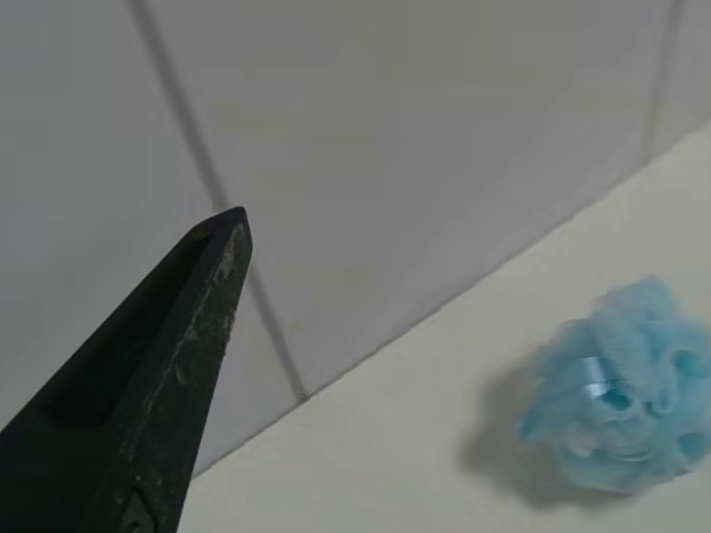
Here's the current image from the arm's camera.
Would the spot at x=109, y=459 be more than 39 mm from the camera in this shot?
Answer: Yep.
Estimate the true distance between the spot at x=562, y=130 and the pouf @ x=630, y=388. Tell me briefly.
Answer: About 229 mm, straight-line.
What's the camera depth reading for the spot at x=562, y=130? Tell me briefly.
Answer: It's 517 mm away.
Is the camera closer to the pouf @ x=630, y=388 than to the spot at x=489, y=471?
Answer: Yep.
